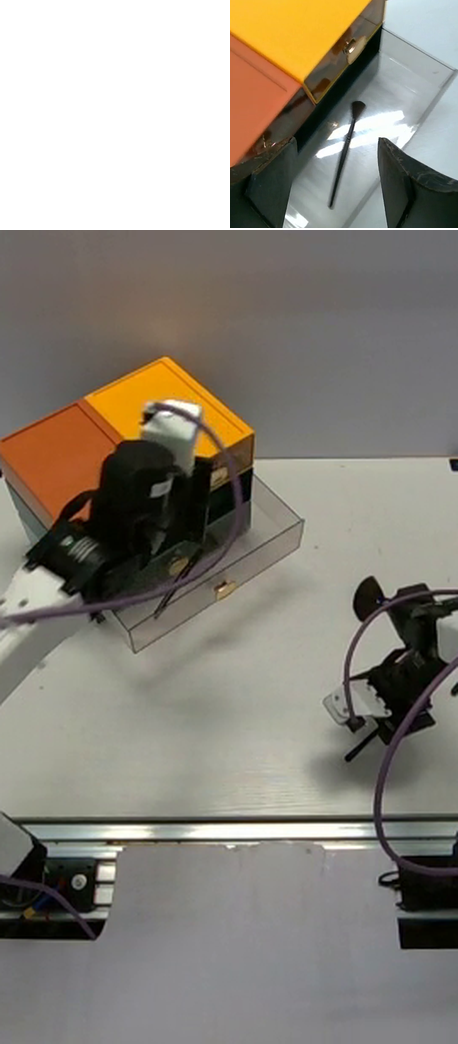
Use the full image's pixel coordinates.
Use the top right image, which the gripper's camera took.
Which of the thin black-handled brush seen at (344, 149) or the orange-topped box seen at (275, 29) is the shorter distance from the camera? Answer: the orange-topped box
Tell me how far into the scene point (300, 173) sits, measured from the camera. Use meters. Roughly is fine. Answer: 0.44 meters
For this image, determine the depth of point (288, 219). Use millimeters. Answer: 419 millimeters
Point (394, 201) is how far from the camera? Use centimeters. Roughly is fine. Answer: 10 centimeters
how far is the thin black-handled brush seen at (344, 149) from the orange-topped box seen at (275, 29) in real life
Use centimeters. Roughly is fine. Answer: 26 centimeters
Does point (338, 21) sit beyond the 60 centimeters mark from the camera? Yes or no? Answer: no
